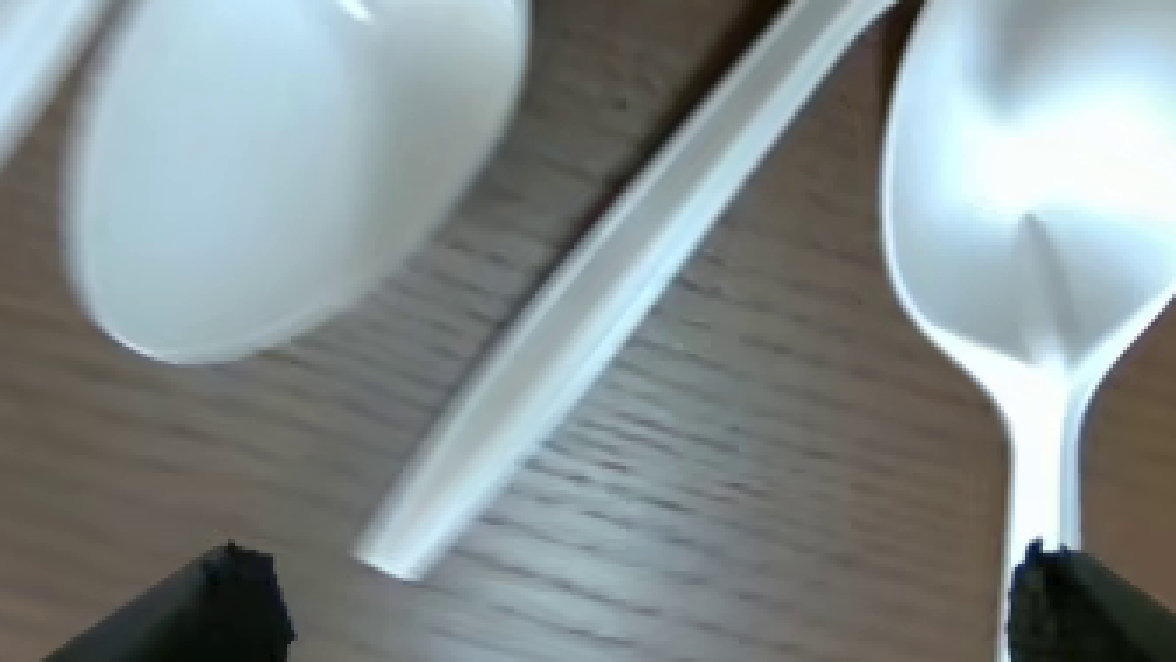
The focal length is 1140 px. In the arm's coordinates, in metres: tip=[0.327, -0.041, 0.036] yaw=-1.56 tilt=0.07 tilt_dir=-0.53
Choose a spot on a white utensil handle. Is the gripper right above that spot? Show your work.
White utensil handle: at (568, 334)
Going straight down, the gripper lands at: (613, 332)
Gap right in the picture ≈ -0.005 m
Gap up in the picture ≈ 0.000 m
Picture right, in the arm's axes = (cos(yaw), sin(yaw)) = (cos(-1.56), sin(-1.56)) = (0.011, -1.000)
Picture up, in the arm's axes = (-sin(yaw), cos(yaw)) = (1.000, 0.011)
Move = gap right · picture right + gap up · picture up = -0.005 · (0.011, -1.000) + 0.000 · (1.000, 0.011) = (0.000, 0.005) m
Target = tip + move = (0.327, -0.041) + (0.000, 0.005) = (0.327, -0.036) m
Length of the move = √(0.000² + 0.005²) = 0.005 m
Lined up (within 0.02 m)? 0.005 < 0.02, so yes
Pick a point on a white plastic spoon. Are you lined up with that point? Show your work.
White plastic spoon: at (313, 61)
Going straight down, the gripper lands at: (613, 332)
Gap right in the picture ≈ -0.031 m
Gap up in the picture ≈ 0.036 m
Picture right, in the arm's axes = (cos(yaw), sin(yaw)) = (cos(-1.56), sin(-1.56)) = (0.011, -1.000)
Picture up, in the arm's axes = (-sin(yaw), cos(yaw)) = (1.000, 0.011)
Move = gap right · picture right + gap up · picture up = -0.031 · (0.011, -1.000) + 0.036 · (1.000, 0.011) = (0.036, 0.031) m
Target = tip + move = (0.327, -0.041) + (0.036, 0.031) = (0.363, -0.010) m
Length of the move = √(0.036² + 0.031²) = 0.048 m
Lined up (within 0.02 m)? 0.048 ≥ 0.02, so no
